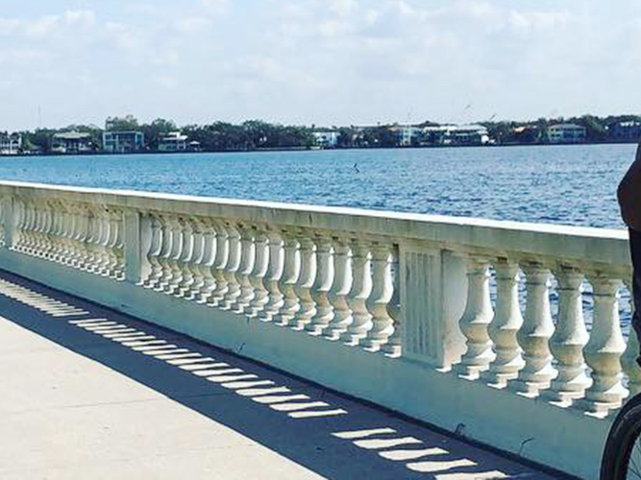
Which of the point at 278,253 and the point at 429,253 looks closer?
the point at 429,253

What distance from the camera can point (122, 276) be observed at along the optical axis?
12.9 metres

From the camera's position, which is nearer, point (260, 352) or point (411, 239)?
point (411, 239)

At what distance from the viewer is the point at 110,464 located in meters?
6.85

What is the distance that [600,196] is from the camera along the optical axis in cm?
7185

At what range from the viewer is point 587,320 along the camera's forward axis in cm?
1807

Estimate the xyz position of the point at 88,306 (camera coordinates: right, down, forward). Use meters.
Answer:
(-1.93, 0.56, 13.16)

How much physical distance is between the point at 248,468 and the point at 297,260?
2823mm

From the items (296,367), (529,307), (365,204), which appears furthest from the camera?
(365,204)

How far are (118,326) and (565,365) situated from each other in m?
5.62

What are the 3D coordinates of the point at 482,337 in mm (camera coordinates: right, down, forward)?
(750, 451, 7338)

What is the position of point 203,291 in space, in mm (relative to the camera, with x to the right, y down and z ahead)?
(-805, 353, 10860)

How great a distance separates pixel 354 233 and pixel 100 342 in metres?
3.01

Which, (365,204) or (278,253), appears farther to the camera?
(365,204)

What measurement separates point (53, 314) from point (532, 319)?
21.5 feet

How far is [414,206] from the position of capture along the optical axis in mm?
68040

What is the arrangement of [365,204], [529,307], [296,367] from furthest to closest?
[365,204] → [296,367] → [529,307]

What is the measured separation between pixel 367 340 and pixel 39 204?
851 cm

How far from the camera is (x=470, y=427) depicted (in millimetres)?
7251

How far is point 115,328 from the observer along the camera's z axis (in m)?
11.6

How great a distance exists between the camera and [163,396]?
8531mm

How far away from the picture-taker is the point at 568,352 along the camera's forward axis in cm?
663

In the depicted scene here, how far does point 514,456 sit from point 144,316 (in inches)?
218
